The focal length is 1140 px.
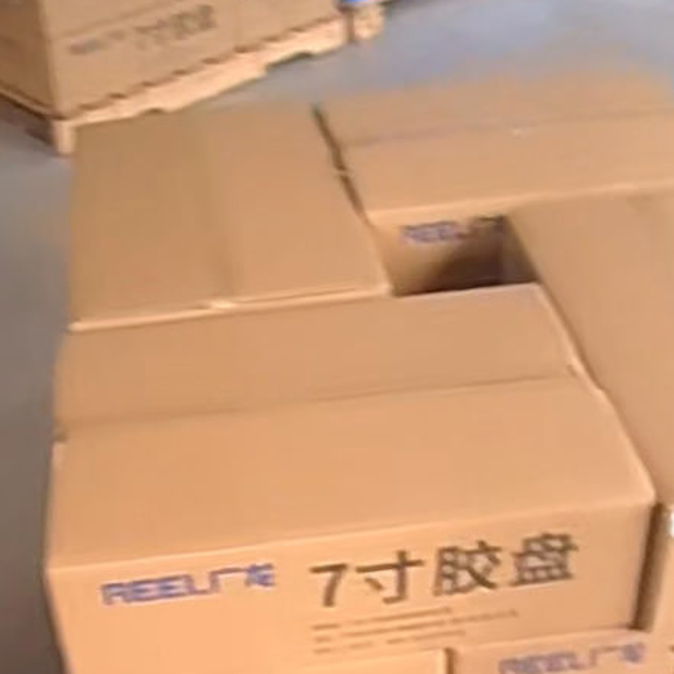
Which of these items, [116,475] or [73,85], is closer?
[116,475]

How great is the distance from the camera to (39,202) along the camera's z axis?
2.008 meters

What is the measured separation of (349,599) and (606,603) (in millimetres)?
287

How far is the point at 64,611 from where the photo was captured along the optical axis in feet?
3.677

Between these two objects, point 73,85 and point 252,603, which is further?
point 73,85

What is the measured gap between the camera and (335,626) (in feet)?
3.898

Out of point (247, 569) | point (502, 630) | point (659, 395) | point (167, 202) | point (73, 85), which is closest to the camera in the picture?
point (247, 569)

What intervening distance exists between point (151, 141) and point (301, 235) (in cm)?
32.3

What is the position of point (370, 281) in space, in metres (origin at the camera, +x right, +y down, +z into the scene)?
(0.044, -0.072, 1.492)

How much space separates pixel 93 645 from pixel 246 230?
2.060 ft

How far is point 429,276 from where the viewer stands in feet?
5.268

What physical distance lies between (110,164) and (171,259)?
0.780 feet

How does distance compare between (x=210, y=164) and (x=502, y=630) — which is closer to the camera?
(x=502, y=630)

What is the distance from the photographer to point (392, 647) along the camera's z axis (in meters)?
1.223

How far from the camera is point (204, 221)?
157.0 cm

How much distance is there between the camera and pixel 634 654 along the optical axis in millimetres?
1286

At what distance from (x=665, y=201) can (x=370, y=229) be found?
1.439 ft

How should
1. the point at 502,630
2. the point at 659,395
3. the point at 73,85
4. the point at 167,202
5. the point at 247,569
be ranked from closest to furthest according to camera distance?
the point at 247,569, the point at 502,630, the point at 659,395, the point at 167,202, the point at 73,85

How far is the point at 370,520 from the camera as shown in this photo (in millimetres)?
1140

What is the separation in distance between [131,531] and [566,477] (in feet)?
1.428

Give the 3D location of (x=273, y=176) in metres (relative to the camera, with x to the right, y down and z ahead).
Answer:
(-0.093, -0.235, 1.686)

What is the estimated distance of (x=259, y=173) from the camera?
1.692 meters

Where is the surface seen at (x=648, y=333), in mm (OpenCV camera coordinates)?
(397, -4, 1450)
